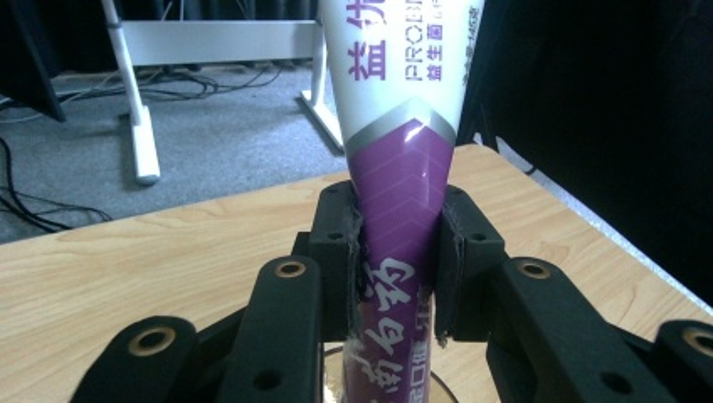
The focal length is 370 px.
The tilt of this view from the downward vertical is 49°.
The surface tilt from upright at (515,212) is 90°.
